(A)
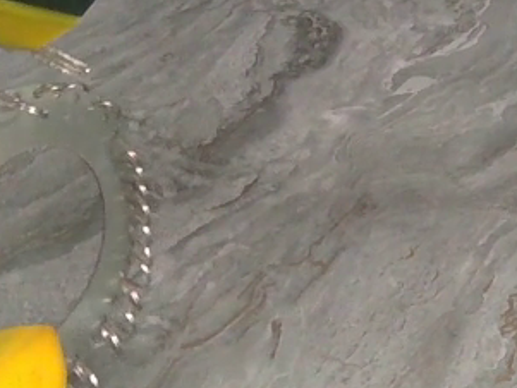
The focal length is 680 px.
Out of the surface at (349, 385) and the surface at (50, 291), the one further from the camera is the surface at (50, 291).
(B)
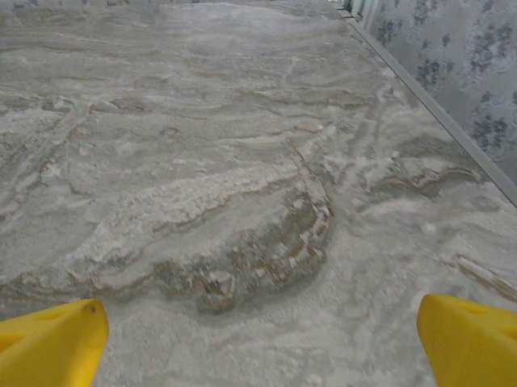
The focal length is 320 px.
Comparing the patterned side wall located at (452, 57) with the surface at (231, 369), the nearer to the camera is the surface at (231, 369).
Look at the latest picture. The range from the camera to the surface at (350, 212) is 21 cm.
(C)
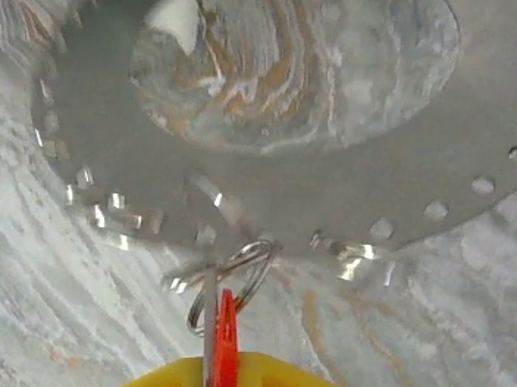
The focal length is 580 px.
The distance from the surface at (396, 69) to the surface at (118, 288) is 12 cm.
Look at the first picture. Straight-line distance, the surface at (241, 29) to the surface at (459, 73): 22 cm.
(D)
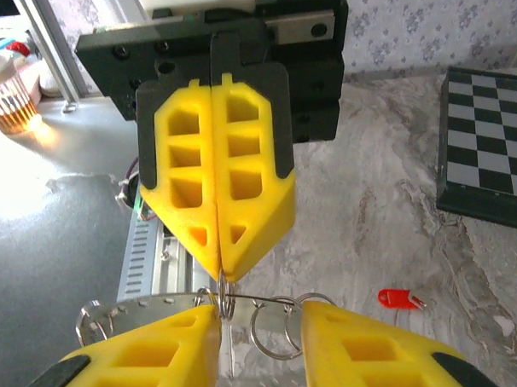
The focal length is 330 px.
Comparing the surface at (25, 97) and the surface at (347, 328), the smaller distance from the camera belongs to the surface at (347, 328).
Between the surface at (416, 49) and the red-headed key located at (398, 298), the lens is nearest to the red-headed key located at (398, 298).
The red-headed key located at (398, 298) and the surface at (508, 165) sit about 26 cm from each other.
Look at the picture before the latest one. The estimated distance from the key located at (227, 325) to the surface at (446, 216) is 13 cm.
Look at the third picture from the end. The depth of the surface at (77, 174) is 22 cm.
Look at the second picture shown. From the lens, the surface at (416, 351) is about 16 cm away.
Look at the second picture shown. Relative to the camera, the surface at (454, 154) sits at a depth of 25 cm.
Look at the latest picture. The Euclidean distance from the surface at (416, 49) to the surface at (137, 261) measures 72 cm.
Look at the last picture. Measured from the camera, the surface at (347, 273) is 40 cm away.
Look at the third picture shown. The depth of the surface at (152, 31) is 20 cm.
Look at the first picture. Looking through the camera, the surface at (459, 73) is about 50 cm away.
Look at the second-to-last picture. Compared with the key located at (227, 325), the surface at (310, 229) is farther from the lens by 12 cm.
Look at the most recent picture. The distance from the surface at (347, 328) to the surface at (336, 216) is 40 cm.
